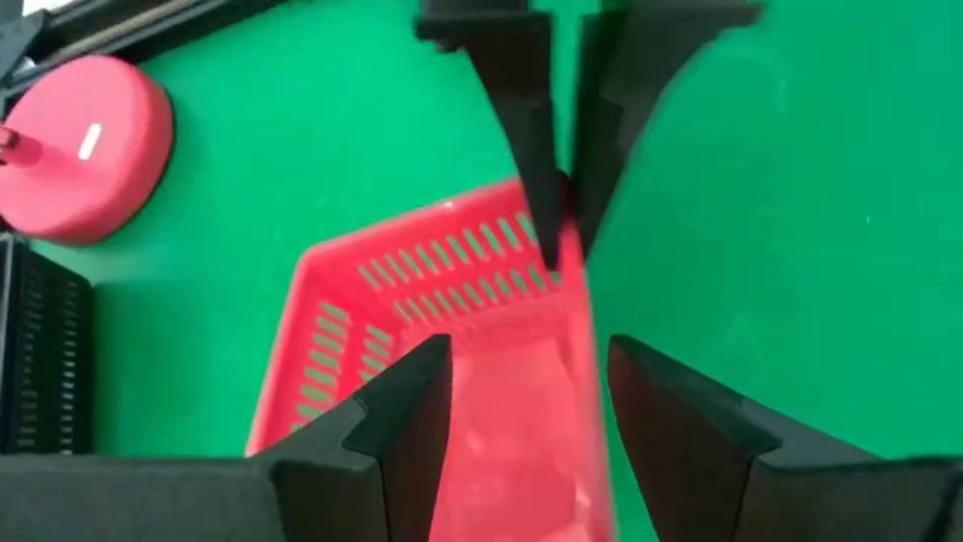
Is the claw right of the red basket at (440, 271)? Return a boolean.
true
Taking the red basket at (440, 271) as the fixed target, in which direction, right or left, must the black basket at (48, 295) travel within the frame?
right
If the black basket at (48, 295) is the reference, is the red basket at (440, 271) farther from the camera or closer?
closer
